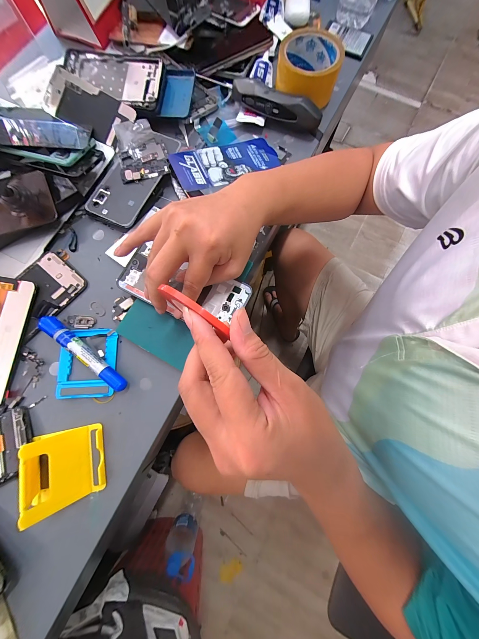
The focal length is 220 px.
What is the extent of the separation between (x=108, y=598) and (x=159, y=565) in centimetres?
14.4

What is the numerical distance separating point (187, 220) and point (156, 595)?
0.836m

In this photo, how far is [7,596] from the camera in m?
0.224

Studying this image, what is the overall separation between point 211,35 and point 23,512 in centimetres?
71.8

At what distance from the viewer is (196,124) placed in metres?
0.350

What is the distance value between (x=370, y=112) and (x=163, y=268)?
1.795 metres

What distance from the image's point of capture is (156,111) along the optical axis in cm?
33.3

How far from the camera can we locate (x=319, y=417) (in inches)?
5.98

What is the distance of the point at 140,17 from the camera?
0.375m

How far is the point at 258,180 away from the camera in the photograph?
25.1 cm

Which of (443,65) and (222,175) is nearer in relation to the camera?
(222,175)

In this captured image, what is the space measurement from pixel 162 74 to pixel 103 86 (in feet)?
0.314

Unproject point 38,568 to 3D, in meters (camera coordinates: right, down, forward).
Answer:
(-0.214, 0.265, 0.232)

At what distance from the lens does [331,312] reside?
0.530 metres

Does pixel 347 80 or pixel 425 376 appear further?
pixel 347 80

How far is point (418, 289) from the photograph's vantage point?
0.785ft

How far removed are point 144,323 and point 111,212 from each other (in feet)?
0.552

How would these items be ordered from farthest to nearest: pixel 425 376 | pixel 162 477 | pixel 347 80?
pixel 162 477, pixel 347 80, pixel 425 376

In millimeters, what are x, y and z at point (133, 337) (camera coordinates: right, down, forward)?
(-131, 22, 272)

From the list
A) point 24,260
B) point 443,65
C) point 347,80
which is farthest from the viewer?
point 443,65

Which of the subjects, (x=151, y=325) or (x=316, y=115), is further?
(x=316, y=115)

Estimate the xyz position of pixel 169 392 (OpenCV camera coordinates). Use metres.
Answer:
(-0.088, 0.091, 0.272)

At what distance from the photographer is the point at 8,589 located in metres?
0.227
